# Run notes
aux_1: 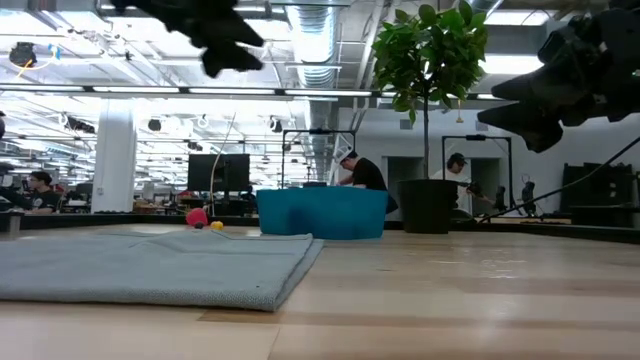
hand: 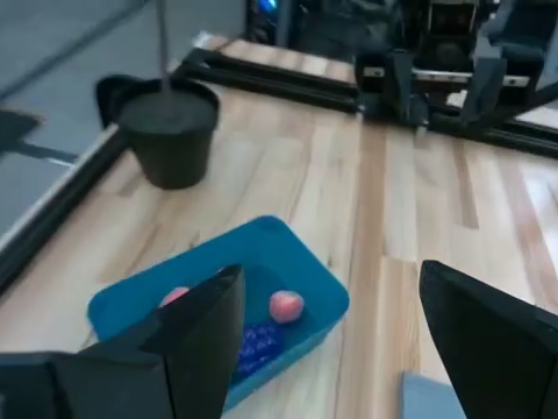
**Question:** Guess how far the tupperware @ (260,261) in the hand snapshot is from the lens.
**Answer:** 41.2 centimetres

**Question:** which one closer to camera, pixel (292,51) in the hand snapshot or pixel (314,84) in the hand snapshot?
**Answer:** Pixel (314,84) in the hand snapshot

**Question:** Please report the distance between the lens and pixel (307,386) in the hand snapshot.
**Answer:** 33.6 centimetres

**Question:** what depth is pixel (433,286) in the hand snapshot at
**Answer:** 9.5 centimetres

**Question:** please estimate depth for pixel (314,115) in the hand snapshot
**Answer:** 65.4 centimetres

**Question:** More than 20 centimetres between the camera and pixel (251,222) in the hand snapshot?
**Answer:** Yep

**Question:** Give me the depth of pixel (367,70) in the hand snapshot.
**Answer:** 44.2 centimetres

